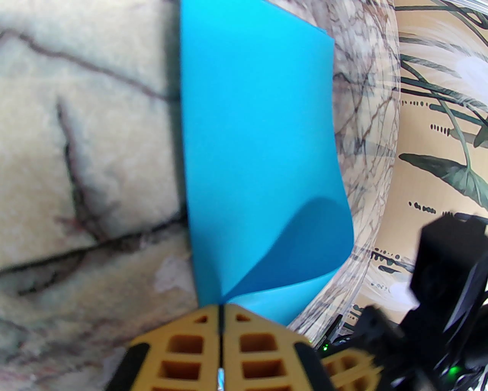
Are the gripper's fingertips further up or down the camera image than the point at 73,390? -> up
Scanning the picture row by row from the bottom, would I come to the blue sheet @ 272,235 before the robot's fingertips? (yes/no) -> no
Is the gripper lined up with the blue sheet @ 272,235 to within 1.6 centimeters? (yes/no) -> no
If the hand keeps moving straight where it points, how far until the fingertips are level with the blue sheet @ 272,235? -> approx. 2.1 centimeters
